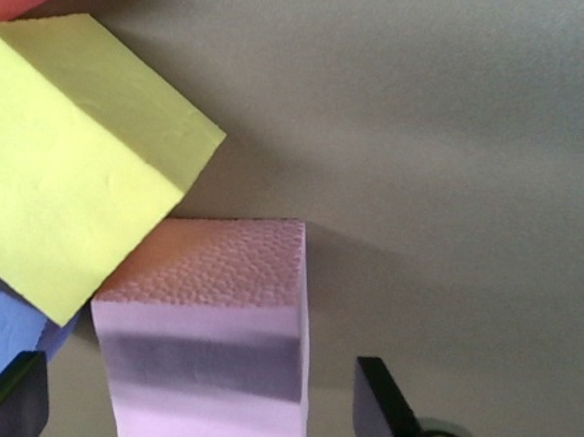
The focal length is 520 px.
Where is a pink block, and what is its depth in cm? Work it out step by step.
Pixel: (201, 315)
Edges: (101, 348), (307, 348)
Apparent span = 307 − 101 = 206 px
True span ≈ 6.0 cm
Depth = focal length × true span ÷ apparent span = 520 × 6.0 ÷ 206 = 15.1 cm
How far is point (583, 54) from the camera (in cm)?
15.9
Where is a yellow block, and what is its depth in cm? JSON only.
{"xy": [55, 152], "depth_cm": 13.3}
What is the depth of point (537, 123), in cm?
16.8
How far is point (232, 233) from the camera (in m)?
0.186
